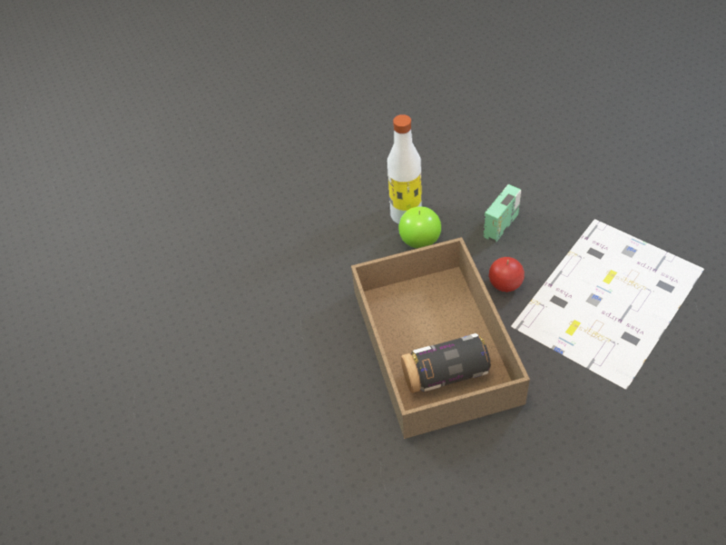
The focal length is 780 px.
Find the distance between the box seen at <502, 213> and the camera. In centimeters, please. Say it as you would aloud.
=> One hundred forty centimetres
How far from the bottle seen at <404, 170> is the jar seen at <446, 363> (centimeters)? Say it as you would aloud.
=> Thirty-seven centimetres
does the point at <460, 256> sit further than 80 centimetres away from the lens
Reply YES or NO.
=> YES
